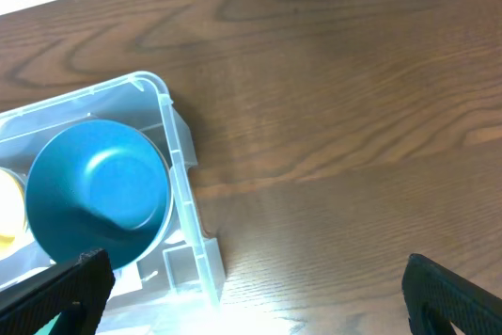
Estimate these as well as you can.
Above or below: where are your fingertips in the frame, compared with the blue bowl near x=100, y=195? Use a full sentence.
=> The fingertips appear below the blue bowl near x=100, y=195 in the frame.
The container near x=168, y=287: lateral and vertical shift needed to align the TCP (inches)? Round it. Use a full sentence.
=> Aiming the tool tip at the container without moving forward requires 5 in left and 10 in down.
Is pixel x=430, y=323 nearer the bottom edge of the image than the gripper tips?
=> Yes.
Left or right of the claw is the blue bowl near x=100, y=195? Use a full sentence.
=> In this image, the blue bowl sits on the gripper's left.
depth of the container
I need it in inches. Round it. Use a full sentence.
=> From the look of it, the container is 16 in from the camera.
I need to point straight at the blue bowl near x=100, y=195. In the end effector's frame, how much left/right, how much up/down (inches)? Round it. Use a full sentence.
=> The in-plane displacement from the gripper axis to the blue bowl near x=100, y=195 amounts to 8 in left and 5 in down.
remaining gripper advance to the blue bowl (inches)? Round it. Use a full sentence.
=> Along the gripper's pointing direction, the blue bowl lies ahead of the fingertips by 11 in.
